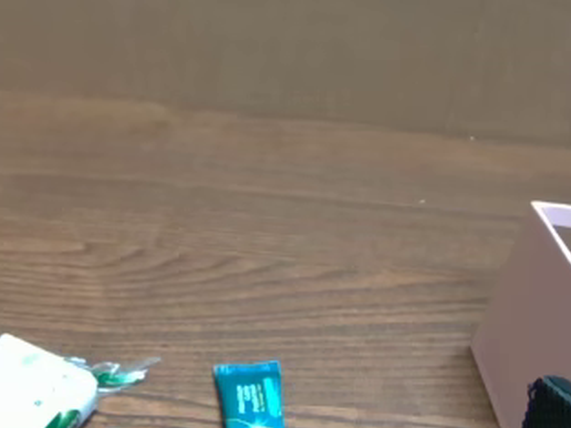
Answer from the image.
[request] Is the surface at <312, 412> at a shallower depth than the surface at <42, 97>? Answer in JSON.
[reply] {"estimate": true}
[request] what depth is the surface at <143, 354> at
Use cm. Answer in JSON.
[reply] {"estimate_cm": 32.0}
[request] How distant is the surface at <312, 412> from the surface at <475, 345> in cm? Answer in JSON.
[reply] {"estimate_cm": 11.5}
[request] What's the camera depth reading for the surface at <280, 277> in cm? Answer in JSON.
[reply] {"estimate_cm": 39.4}
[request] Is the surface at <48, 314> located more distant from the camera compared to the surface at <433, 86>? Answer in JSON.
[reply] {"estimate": false}
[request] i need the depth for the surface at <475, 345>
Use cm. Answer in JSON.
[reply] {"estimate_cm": 36.3}
